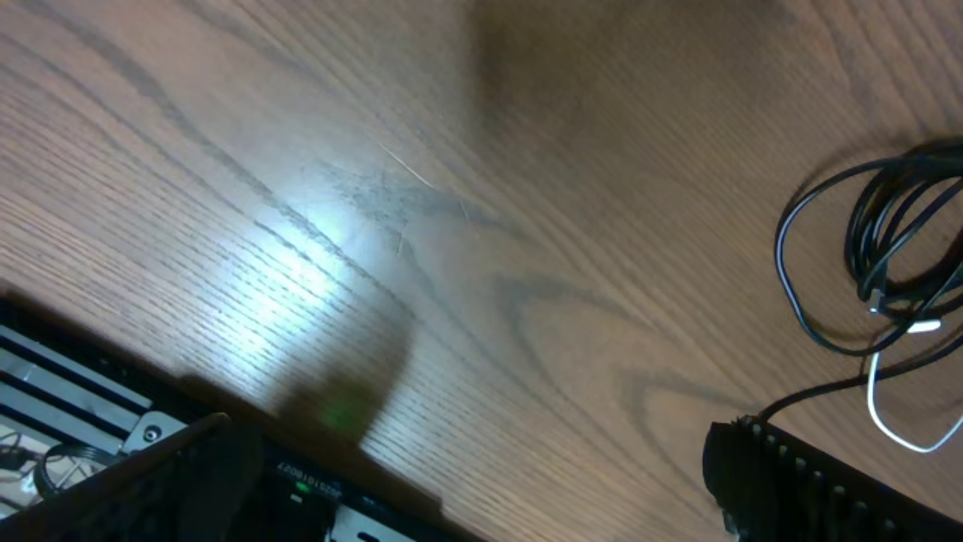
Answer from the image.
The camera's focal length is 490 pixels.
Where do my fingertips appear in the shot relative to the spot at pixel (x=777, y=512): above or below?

In the shot, the fingertips are above the spot at pixel (x=777, y=512).

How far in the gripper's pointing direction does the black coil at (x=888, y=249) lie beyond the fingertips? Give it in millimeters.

Roughly 210 millimeters.

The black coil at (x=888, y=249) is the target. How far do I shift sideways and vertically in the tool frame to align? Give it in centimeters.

Move 25.5 centimeters to the right and 4.9 centimeters down.

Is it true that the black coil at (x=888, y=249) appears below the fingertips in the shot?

No.

